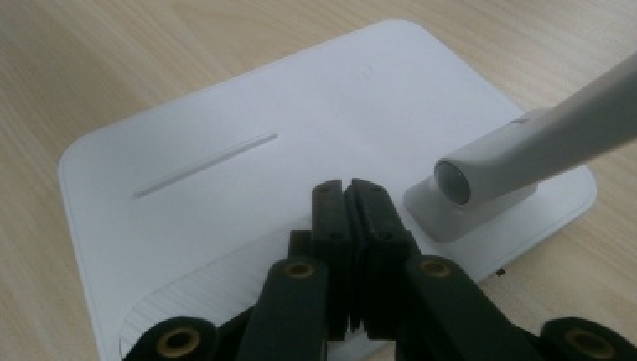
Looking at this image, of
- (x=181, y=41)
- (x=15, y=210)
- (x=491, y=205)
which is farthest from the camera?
(x=181, y=41)

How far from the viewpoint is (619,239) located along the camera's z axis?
13.8cm

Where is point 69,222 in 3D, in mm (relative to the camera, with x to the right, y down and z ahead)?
(-87, 15, 125)

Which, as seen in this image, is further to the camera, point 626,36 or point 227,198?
point 626,36

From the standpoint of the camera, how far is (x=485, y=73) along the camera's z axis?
183mm

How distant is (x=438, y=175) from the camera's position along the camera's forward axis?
10.6cm

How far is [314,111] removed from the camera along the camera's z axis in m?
0.150

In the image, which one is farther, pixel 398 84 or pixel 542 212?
pixel 398 84

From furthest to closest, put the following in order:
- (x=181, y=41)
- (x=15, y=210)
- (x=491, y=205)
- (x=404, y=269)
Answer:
(x=181, y=41)
(x=15, y=210)
(x=491, y=205)
(x=404, y=269)

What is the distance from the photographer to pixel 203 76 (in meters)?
0.177

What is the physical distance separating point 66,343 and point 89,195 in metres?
0.049

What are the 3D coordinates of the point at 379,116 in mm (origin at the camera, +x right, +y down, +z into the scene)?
(25, -26, 149)

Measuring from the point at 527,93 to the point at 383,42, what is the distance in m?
0.074

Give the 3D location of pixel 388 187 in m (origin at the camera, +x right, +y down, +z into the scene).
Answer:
(0.025, 0.002, 0.132)

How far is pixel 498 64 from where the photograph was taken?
0.186 metres

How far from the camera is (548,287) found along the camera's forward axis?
12.8cm

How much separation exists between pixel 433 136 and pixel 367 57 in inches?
1.99

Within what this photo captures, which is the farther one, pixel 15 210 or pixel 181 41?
pixel 181 41

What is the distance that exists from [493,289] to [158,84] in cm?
16.8

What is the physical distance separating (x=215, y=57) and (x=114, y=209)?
94 millimetres

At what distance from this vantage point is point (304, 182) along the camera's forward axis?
0.132m

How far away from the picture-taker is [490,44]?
19.4cm

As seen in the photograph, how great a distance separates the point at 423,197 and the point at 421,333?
6.5cm
